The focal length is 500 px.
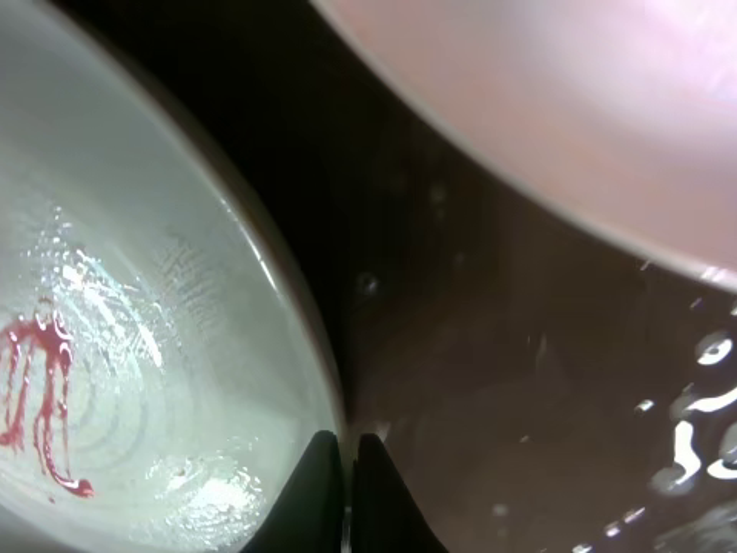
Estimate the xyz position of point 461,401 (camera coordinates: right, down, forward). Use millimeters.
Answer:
(18, 24, 98)

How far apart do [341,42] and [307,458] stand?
0.065 meters

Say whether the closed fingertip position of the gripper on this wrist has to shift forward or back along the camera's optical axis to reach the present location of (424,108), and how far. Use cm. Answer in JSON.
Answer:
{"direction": "back", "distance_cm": 1.9}

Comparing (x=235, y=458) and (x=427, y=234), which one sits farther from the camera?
(x=235, y=458)

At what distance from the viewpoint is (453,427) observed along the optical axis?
101 millimetres

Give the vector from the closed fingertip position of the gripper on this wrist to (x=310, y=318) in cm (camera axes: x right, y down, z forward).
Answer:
(-0.7, -2.6, 0.2)

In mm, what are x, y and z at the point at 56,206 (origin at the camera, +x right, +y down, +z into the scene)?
(-66, -15, 102)

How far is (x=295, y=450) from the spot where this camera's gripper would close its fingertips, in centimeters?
2.1

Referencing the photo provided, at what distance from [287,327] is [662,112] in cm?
7.1

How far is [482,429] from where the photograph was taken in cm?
9.9

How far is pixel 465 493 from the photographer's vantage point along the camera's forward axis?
0.108 meters

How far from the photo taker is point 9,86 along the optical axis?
3.56 inches

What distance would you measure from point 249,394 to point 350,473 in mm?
28

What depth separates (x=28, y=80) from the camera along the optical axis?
3.49 inches

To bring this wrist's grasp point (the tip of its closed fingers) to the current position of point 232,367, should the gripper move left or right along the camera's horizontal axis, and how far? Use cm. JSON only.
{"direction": "left", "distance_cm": 2.5}

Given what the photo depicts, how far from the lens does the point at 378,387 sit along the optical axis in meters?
0.101

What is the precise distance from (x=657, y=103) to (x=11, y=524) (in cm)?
20.3

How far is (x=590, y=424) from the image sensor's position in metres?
0.093

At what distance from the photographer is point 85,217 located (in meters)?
0.101

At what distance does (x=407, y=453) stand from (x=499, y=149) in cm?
6.6

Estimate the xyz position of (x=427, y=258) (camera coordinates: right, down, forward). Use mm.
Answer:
(10, -3, 87)

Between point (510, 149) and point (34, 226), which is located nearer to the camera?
point (510, 149)

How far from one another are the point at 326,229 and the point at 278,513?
0.154 ft

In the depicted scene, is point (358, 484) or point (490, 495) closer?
point (358, 484)

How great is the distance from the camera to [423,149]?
79mm
